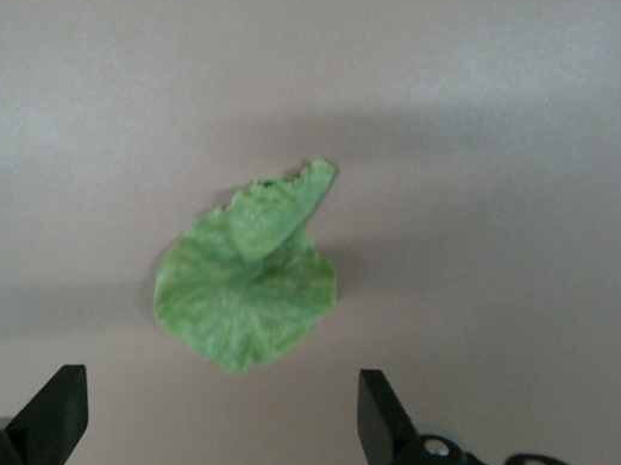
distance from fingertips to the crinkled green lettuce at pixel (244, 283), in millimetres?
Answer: 128
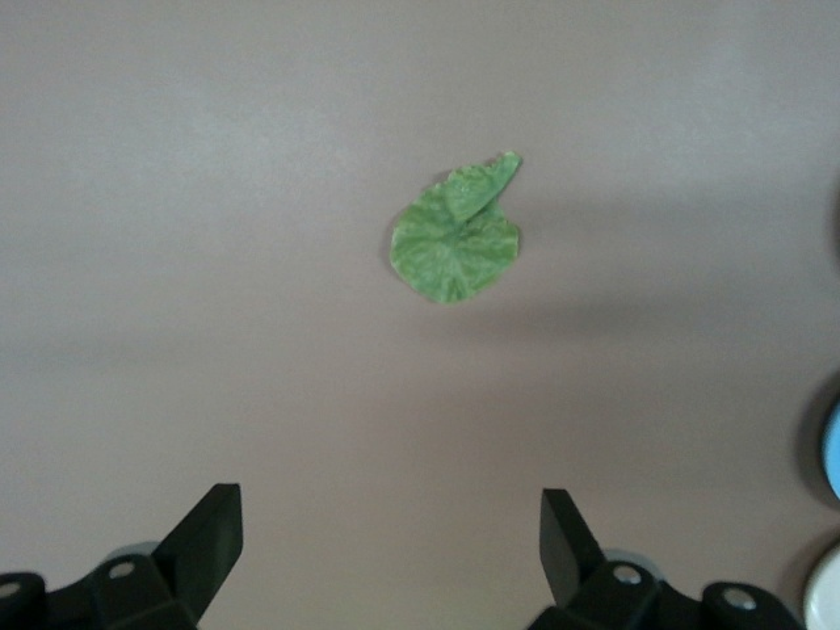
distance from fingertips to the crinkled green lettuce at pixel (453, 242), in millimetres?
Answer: 328
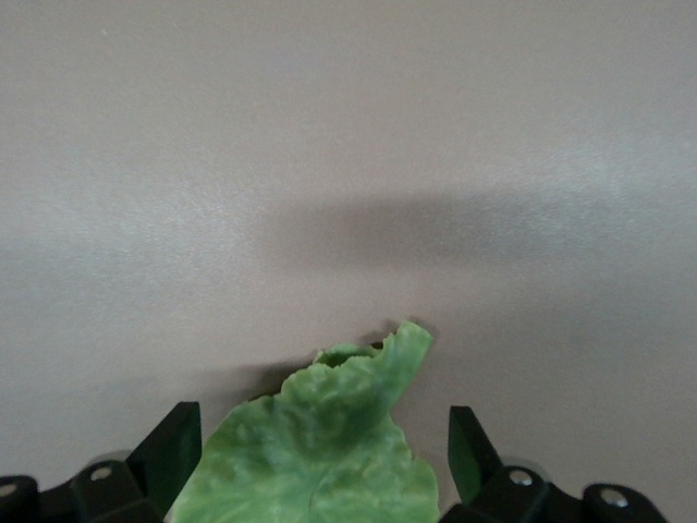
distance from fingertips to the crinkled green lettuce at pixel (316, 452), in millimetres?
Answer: 27
